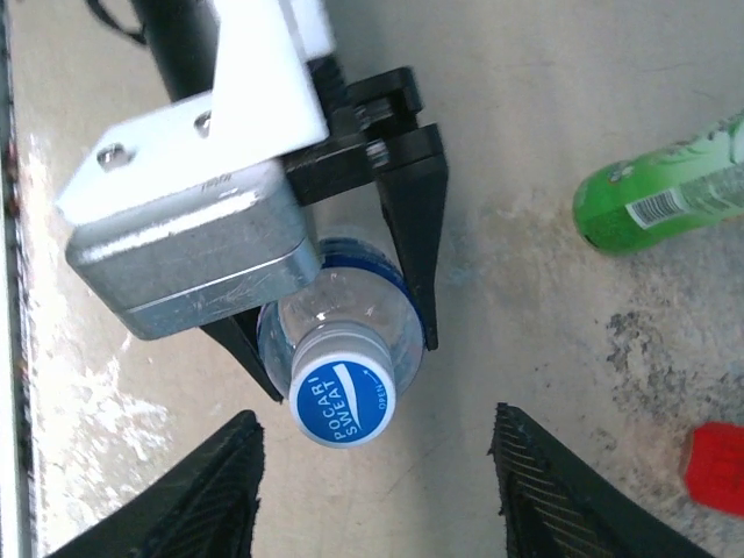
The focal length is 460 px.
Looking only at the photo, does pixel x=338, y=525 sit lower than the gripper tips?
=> Yes.
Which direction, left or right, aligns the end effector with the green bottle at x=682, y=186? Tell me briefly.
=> Right, judging by the image.
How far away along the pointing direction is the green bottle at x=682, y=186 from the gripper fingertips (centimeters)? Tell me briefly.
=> Close to 19.4 cm.
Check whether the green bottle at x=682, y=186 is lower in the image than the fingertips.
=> No.
